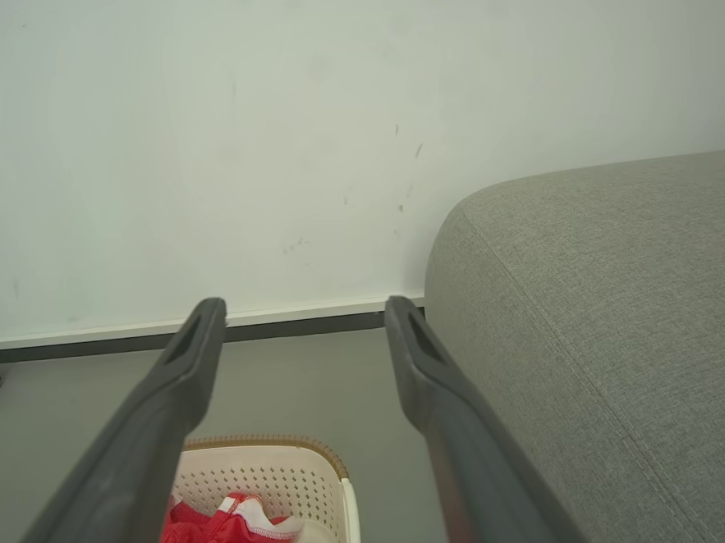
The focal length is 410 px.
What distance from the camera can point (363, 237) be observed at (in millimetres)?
733

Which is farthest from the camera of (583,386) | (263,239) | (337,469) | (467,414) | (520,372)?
(263,239)

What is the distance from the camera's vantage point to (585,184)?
0.479 meters

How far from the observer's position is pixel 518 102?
2.106ft

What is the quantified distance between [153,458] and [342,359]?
2.379 feet

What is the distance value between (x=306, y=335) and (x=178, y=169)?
404 millimetres

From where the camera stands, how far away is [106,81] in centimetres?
57.6

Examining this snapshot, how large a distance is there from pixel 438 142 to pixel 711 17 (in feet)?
1.320

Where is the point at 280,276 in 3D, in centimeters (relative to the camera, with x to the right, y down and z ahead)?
(-15.9, 1.0, 76.1)

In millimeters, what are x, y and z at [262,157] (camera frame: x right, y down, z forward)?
(-164, -185, 650)

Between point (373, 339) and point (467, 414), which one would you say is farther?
point (373, 339)

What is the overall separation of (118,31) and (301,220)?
38.1 centimetres

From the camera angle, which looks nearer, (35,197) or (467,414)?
(467,414)

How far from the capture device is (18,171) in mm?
625

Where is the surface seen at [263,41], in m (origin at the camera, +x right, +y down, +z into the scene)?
(-0.141, -0.325, 0.571)

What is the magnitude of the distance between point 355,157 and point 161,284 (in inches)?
17.46

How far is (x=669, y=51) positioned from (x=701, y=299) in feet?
1.676

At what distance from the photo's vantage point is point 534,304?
355 millimetres

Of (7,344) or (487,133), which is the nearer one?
(487,133)

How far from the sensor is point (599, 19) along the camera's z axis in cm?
59.6

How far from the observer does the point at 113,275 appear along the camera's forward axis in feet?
2.402

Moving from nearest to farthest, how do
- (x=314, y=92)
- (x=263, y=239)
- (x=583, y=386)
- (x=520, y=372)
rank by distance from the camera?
1. (x=583, y=386)
2. (x=520, y=372)
3. (x=314, y=92)
4. (x=263, y=239)

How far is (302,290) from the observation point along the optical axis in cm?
78.0
